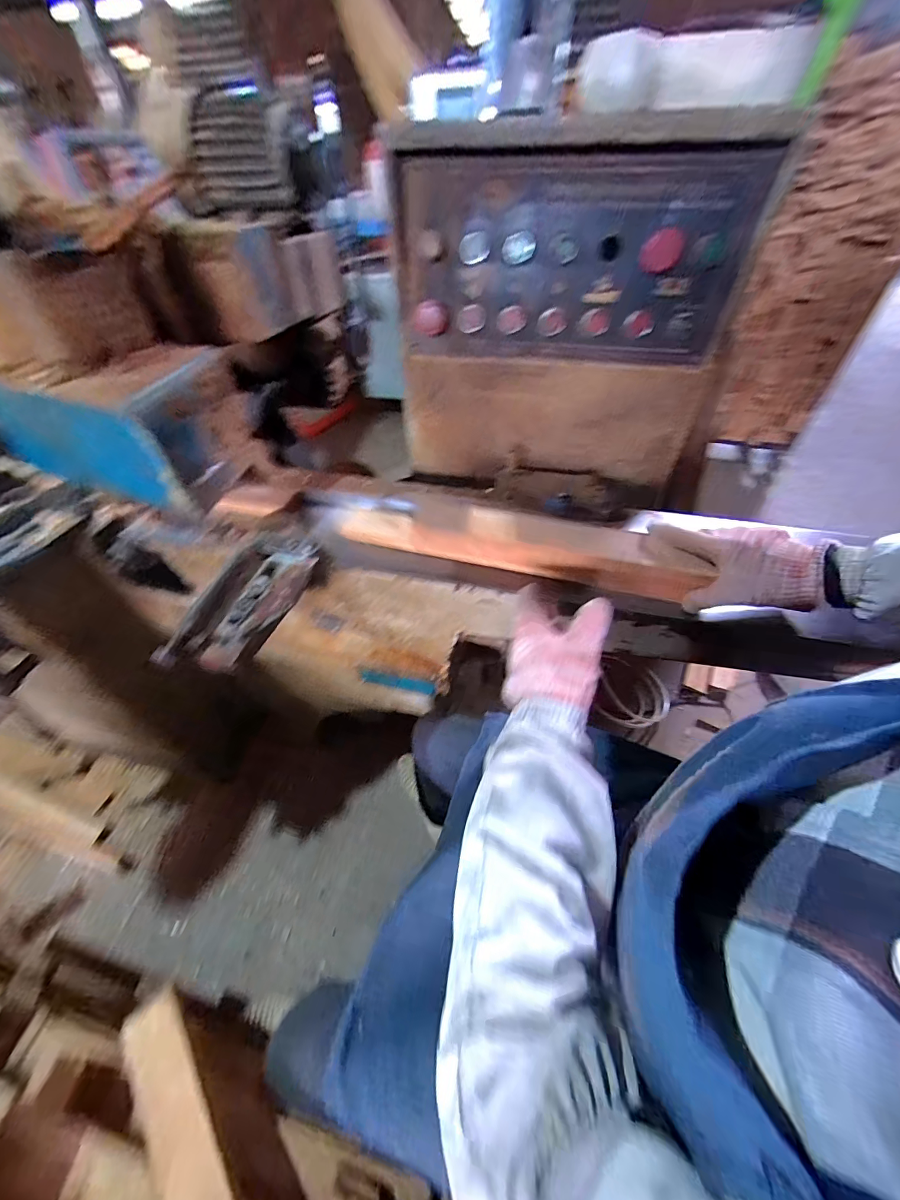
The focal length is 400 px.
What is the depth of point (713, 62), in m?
0.354
